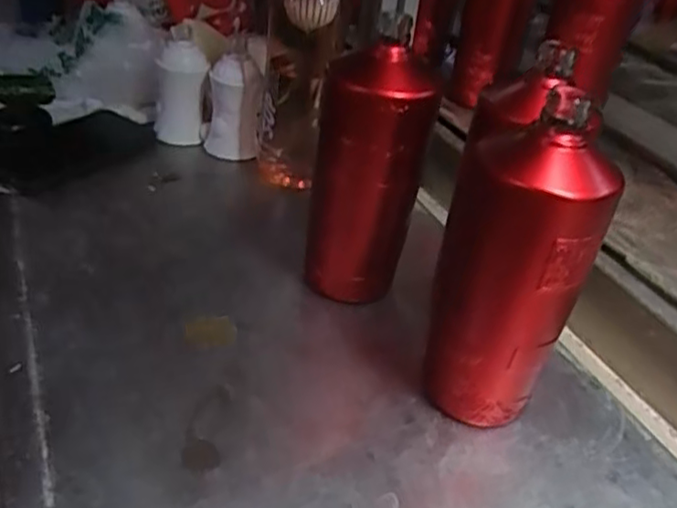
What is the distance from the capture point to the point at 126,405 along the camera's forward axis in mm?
431

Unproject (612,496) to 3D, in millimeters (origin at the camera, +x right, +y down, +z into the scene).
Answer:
(172, 152, 417)

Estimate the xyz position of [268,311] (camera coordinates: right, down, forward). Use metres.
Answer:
(-0.058, 0.047, 0.542)

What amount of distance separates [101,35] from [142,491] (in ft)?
2.42

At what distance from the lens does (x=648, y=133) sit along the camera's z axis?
0.83 meters

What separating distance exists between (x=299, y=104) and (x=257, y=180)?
3.98 inches

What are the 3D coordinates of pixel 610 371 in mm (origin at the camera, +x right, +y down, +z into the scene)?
(232, 100, 567)

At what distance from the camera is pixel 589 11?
28.00 inches

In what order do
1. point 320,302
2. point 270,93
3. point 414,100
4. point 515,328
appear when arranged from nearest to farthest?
point 515,328 → point 414,100 → point 320,302 → point 270,93

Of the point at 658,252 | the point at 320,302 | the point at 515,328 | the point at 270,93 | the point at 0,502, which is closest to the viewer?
the point at 0,502

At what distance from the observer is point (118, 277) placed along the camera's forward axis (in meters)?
0.55

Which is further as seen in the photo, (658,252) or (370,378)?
(658,252)

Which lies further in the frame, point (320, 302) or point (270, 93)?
point (270, 93)

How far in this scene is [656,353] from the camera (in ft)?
1.73

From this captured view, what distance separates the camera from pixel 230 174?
759mm

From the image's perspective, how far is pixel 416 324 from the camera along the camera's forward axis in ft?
1.75

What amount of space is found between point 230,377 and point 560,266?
9.09 inches

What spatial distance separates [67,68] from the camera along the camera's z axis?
0.87 m

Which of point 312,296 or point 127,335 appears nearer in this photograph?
point 127,335

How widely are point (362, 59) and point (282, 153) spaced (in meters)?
0.27

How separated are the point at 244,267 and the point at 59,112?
39.6cm

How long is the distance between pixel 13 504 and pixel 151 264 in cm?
25.5

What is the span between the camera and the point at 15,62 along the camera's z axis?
0.84m
